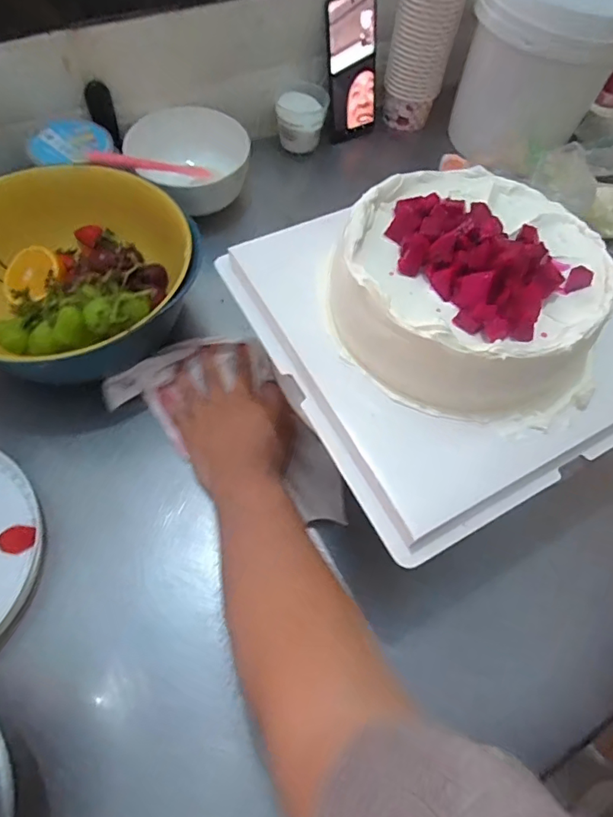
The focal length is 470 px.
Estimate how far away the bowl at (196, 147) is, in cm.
59.8
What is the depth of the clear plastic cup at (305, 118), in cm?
66.9
